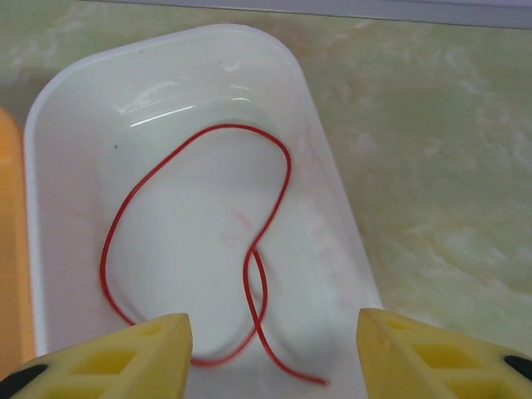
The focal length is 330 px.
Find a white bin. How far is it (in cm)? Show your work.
Position in the image: (328, 209)
Edge pixels: (29, 226), (350, 208)
Apparent size = √((350 - 29)² + (226 - 208)²) = 322 px
Real size ≈ 16.7 cm
Distance from the camera = focal length × real size / apparent size = 330 × 16.7 / 322 = 17.1 cm
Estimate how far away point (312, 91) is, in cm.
25.5
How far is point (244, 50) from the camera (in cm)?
20.4
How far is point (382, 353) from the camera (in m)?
0.07
